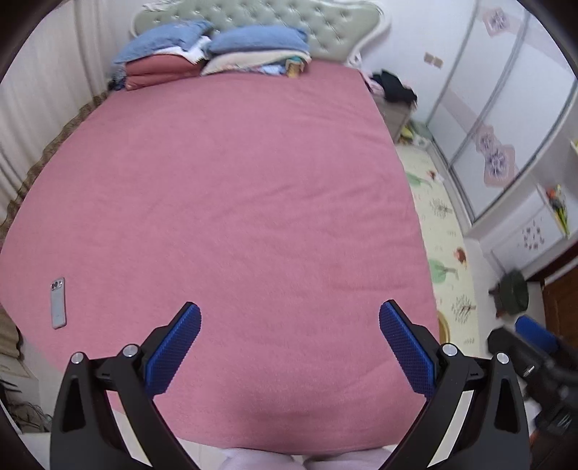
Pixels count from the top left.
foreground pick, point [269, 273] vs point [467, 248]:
Point [269, 273].
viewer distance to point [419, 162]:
161.3 cm.
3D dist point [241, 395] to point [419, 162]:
201.7 cm.
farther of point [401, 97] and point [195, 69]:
Point [401, 97].
